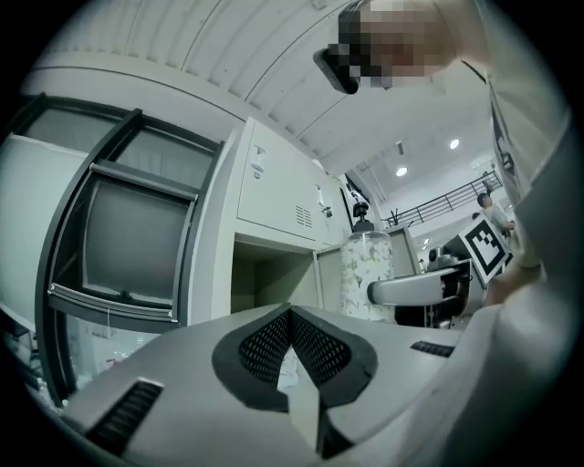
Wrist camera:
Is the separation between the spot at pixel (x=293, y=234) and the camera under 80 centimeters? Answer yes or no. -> yes
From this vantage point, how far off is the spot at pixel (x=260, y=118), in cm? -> The depth is 111.5 centimeters.
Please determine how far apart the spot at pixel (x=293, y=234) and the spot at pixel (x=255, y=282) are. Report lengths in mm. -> 423 millimeters or so.
